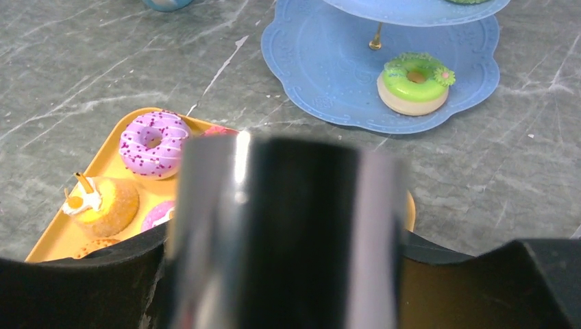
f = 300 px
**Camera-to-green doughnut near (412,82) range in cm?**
28.7 centimetres

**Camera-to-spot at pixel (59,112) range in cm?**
33.7 centimetres

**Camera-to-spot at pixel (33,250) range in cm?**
25.9 centimetres

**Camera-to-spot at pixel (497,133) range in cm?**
29.9 centimetres

